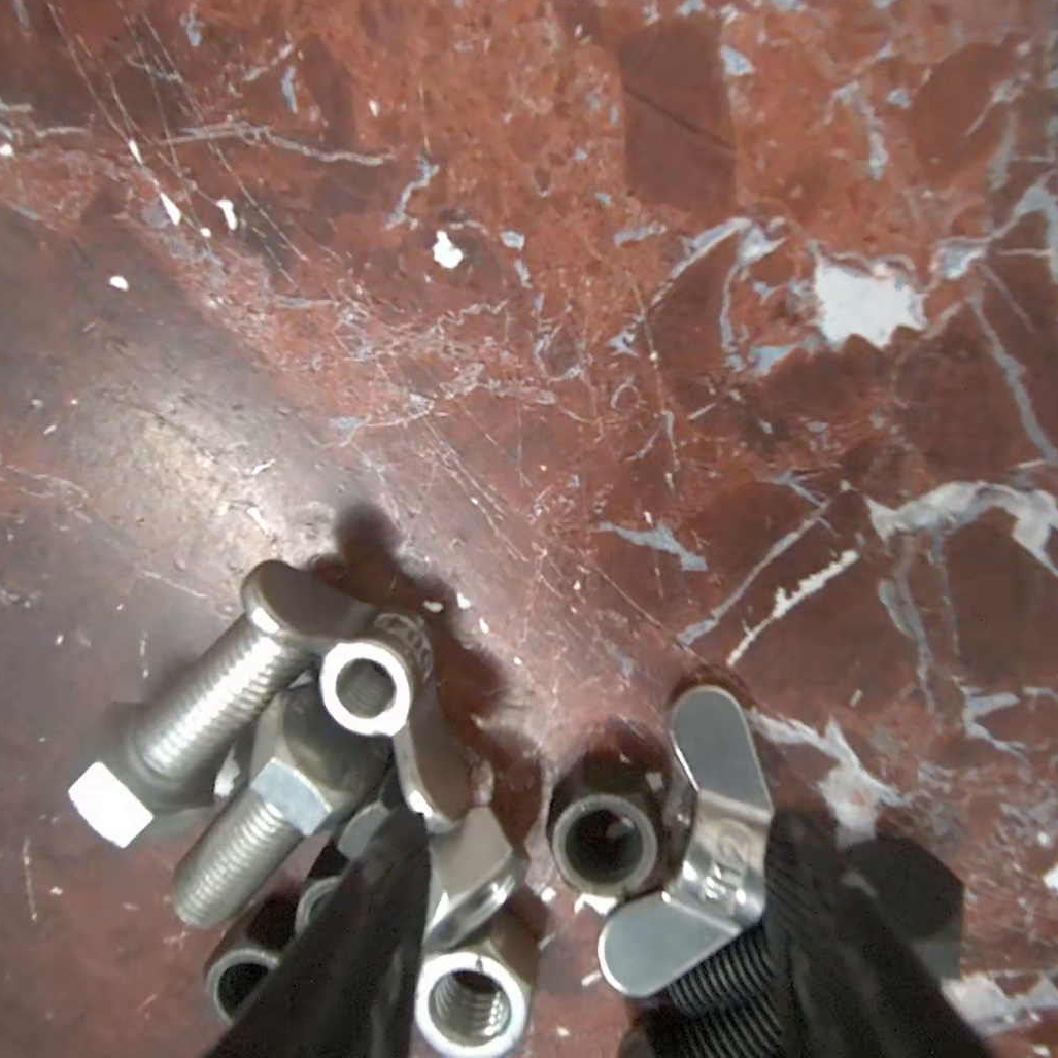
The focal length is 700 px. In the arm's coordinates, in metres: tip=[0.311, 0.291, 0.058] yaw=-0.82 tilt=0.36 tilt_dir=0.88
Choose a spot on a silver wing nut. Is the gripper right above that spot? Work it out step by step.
Silver wing nut: pixel (705, 840)
Spot straight below the gripper: (607, 683)
Gap right in the image ≈ 0.019 m
Gap up in the image ≈ -0.021 m
Image right, in the arm's axes = (cos(yaw), sin(yaw)) = (cos(-0.82), sin(-0.82)) = (0.682, -0.731)
Image up, in the arm's axes = (-sin(yaw), cos(yaw)) = (0.731, 0.682)
Move = gap right × image right + gap up × image up = 0.019 × (0.682, -0.731) + (-0.021) × (0.731, 0.682) = (-0.002, -0.028) m
New position = tip + move = (0.311, 0.291) + (-0.002, -0.028) = (0.309, 0.263) m
Distance to move = √((-0.002)² + (-0.028)²) = 0.028 m
Lined up (within 0.02 m)? 0.028 ≥ 0.02, so no
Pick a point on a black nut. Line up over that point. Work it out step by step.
Black nut: pixel (605, 850)
Spot straight below the gripper: (607, 683)
Gap right in the image ≈ 0.000 m
Gap up in the image ≈ -0.029 m
Image right, in the arm's axes = (cos(yaw), sin(yaw)) = (cos(-0.82), sin(-0.82)) = (0.682, -0.731)
Image up, in the arm's axes = (-sin(yaw), cos(yaw)) = (0.731, 0.682)
Move = gap right × image right + gap up × image up = 0.000 × (0.682, -0.731) + (-0.029) × (0.731, 0.682) = (-0.021, -0.020) m
New position = tip + move = (0.311, 0.291) + (-0.021, -0.020) = (0.290, 0.271) m
Distance to move = √((-0.021)² + (-0.020)²) = 0.029 m
Already lined up (within 0.02 m)? 0.029 ≥ 0.02, so no
